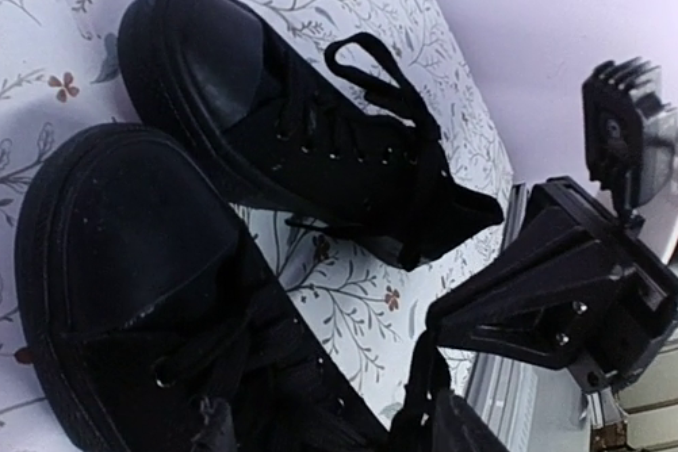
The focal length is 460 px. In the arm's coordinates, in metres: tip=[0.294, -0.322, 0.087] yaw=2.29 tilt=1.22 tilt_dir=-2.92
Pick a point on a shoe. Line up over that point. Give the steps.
Shoe: pixel (275, 136)
Where the gripper would land: (143, 407)
Error right in the picture ≈ 0.016 m
Error up in the picture ≈ 0.103 m
Picture right, in the arm's axes = (cos(yaw), sin(yaw)) = (cos(2.29), sin(2.29)) = (-0.659, 0.752)
Picture up, in the arm's axes = (-sin(yaw), cos(yaw)) = (-0.752, -0.659)
Move = error right × picture right + error up × picture up = 0.016 × (-0.659, 0.752) + 0.103 × (-0.752, -0.659) = (-0.088, -0.056) m
New position = tip + move = (0.294, -0.322) + (-0.088, -0.056) = (0.206, -0.378) m
Distance to move = √((-0.088)² + (-0.056)²) = 0.104 m
Already lined up (within 0.02 m)? 0.104 ≥ 0.02, so no
